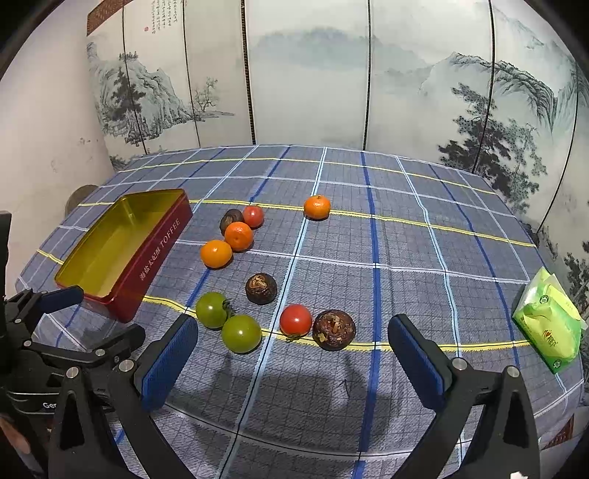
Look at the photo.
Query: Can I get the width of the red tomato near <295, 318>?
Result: 1.2 inches
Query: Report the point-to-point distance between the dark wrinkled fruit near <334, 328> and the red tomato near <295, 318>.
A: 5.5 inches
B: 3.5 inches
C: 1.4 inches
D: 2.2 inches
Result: C
